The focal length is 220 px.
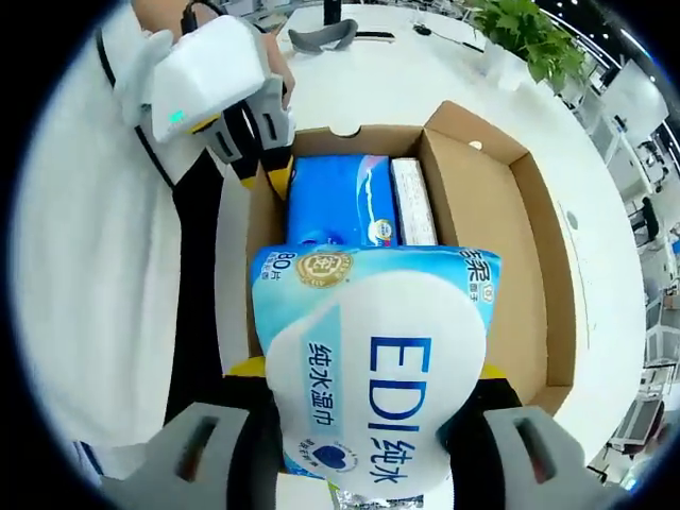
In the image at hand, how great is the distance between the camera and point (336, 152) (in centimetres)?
20.4

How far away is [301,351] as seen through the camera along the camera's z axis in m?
0.066

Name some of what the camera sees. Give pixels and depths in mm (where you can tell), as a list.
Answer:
- brown cardboard shoe box [531,243]: 205 mm
- white pack [412,202]: 189 mm
- blue tissue pack [340,202]: 191 mm
- green plant [521,32]
- white table [425,74]: 364 mm

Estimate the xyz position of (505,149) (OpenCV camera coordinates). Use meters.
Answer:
(0.179, -0.136, 0.208)

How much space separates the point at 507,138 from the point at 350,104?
0.834 feet

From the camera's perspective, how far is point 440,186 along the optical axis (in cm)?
17.3

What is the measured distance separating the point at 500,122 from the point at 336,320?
1.683 feet

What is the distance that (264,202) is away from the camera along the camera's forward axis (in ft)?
0.590

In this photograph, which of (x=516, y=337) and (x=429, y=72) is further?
(x=429, y=72)

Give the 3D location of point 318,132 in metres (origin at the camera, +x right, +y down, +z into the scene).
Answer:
(-0.037, -0.117, 0.179)

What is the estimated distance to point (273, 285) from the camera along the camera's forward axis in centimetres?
7.4

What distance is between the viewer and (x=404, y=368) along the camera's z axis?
60 mm

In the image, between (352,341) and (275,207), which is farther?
(275,207)

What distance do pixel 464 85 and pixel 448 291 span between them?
57.0 cm

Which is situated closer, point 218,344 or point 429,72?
point 218,344

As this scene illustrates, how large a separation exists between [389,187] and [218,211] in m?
0.224

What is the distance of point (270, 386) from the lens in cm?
6.8

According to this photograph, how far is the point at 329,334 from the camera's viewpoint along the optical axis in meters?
0.065
